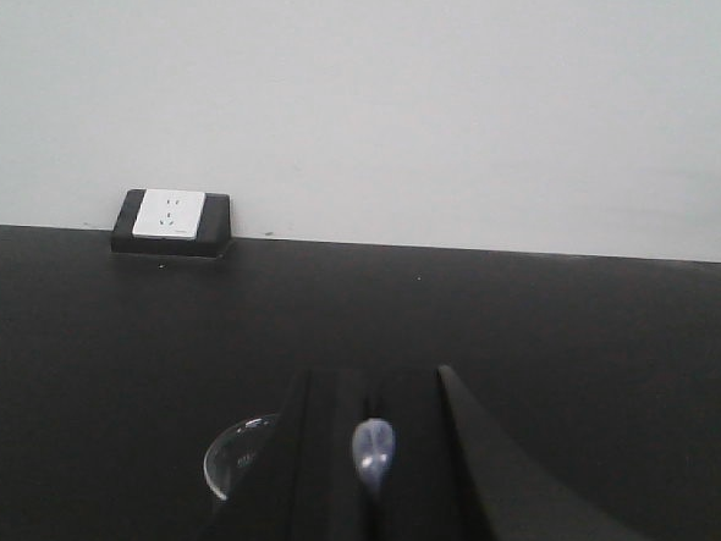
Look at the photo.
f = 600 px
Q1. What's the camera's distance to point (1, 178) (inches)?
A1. 34.9 in.

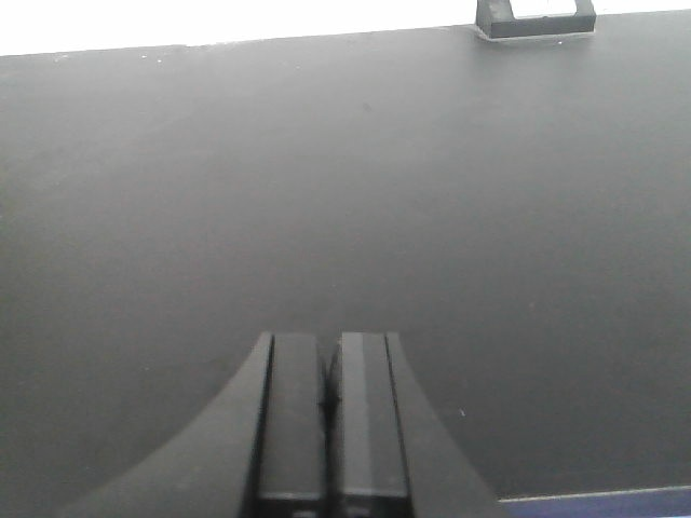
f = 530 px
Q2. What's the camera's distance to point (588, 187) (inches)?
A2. 16.7 in.

